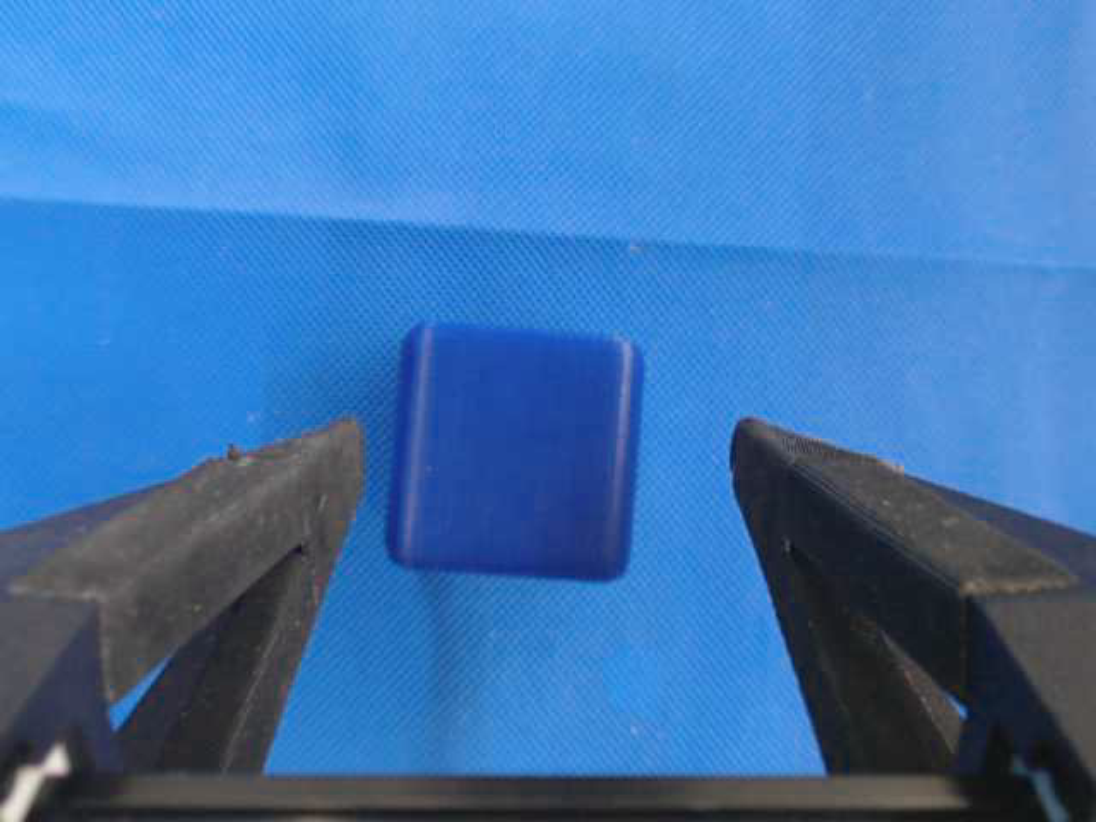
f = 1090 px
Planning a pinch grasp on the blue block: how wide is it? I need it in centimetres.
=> 4.1 cm
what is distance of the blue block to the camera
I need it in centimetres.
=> 18.2 cm
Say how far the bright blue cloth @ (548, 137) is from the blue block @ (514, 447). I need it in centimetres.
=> 7.7 cm
